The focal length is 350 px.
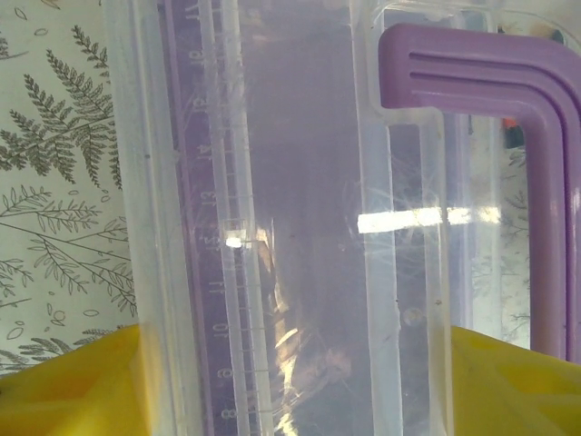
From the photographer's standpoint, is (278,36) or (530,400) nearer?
(530,400)

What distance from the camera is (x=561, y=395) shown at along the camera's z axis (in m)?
0.064

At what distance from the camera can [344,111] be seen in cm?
22.2

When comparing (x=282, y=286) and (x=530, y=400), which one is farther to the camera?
(x=282, y=286)

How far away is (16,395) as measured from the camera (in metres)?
0.067

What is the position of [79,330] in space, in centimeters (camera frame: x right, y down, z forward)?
(-12.7, 6.6, 20.8)

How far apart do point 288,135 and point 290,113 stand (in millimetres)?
14

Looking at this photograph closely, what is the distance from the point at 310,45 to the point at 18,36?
0.525 ft

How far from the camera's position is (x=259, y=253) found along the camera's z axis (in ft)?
0.699

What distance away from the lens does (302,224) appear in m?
0.216

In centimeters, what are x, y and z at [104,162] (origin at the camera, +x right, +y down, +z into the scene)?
(-11.0, -3.3, 20.5)

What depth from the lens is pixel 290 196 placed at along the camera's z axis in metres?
0.215

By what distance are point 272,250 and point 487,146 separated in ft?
0.653

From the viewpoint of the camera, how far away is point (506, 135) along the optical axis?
0.945 feet

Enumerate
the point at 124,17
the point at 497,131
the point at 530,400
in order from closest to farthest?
the point at 530,400
the point at 124,17
the point at 497,131

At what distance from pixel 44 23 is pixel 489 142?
312 millimetres

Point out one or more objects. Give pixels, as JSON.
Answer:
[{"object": "purple handle", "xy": [545, 182]}, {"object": "clear lid", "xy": [300, 182]}]

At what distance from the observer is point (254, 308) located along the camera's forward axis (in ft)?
0.701
